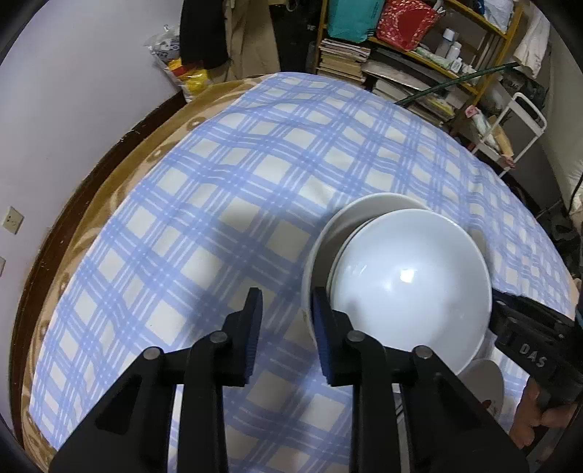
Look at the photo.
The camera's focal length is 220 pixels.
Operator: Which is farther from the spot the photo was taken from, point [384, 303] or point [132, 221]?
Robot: point [132, 221]
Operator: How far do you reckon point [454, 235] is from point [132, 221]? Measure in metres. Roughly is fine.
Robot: 0.29
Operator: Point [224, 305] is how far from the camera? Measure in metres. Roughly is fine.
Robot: 0.17
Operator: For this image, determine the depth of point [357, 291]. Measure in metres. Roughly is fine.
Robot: 0.13
